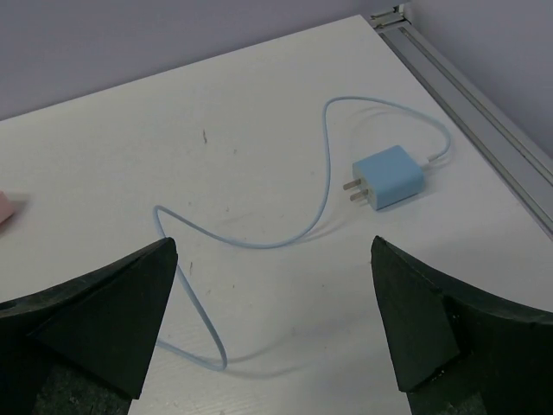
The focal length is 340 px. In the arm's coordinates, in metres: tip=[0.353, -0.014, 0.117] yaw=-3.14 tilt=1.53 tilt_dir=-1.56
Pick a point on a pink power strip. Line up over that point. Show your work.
Pink power strip: pixel (6, 207)
Where the gripper would land: (308, 327)
Gap right in the picture ≈ -0.312 m
Gap up in the picture ≈ 0.132 m
Picture right, in the arm's axes = (cos(yaw), sin(yaw)) = (cos(-3.14), sin(-3.14)) = (-1.000, -0.002)
Picture up, in the arm's axes = (-sin(yaw), cos(yaw)) = (0.002, -1.000)
Move = gap right × picture right + gap up × picture up = -0.312 × (-1.000, -0.002) + 0.132 × (0.002, -1.000) = (0.312, -0.131) m
New position = tip + move = (0.353, -0.014) + (0.312, -0.131) = (0.665, -0.145) m
Distance to move = √(0.312² + (-0.131)²) = 0.338 m
Already lined up (within 0.02 m)? 0.338 ≥ 0.02, so no
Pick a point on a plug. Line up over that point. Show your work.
Plug: pixel (389, 176)
Where the gripper would land: (308, 327)
Gap right in the picture ≈ 0.073 m
Gap up in the picture ≈ 0.109 m
Picture right, in the arm's axes = (cos(yaw), sin(yaw)) = (cos(-3.14), sin(-3.14)) = (-1.000, -0.002)
Picture up, in the arm's axes = (-sin(yaw), cos(yaw)) = (0.002, -1.000)
Move = gap right × picture right + gap up × picture up = 0.073 × (-1.000, -0.002) + 0.109 × (0.002, -1.000) = (-0.073, -0.109) m
New position = tip + move = (0.353, -0.014) + (-0.073, -0.109) = (0.280, -0.123) m
Distance to move = √((-0.073)² + (-0.109)²) = 0.131 m
Already lined up (within 0.02 m)? 0.131 ≥ 0.02, so no
